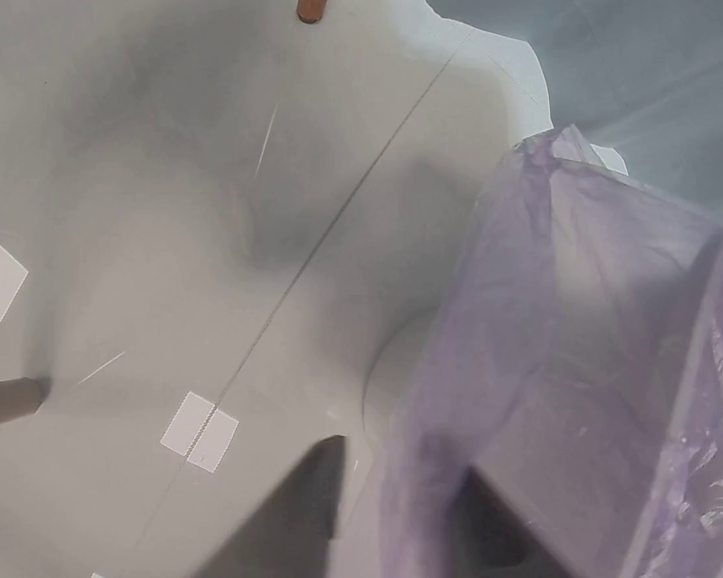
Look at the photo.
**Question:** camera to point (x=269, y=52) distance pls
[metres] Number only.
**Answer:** 0.261

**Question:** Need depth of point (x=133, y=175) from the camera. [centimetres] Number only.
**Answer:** 22.4

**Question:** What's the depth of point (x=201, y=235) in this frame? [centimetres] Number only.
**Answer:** 24.2

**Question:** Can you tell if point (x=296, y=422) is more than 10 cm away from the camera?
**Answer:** Yes.

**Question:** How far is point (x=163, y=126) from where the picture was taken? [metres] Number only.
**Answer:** 0.231

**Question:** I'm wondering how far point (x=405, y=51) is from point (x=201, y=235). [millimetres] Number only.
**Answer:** 281

